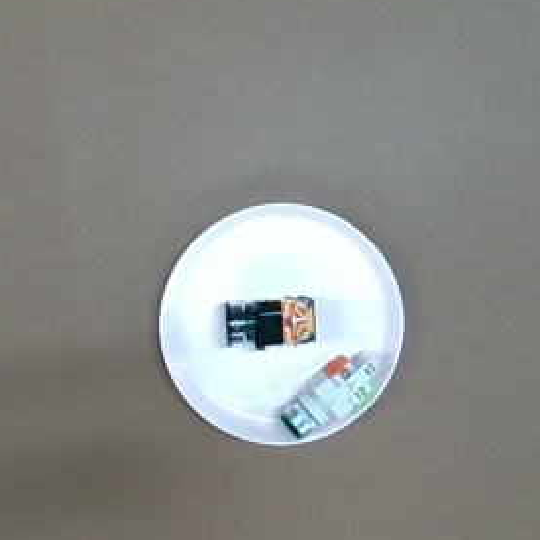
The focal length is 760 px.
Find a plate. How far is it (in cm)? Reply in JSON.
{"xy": [270, 252], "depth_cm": 59.4}
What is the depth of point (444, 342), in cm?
59.8
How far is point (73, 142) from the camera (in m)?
0.59
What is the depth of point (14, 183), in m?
0.60
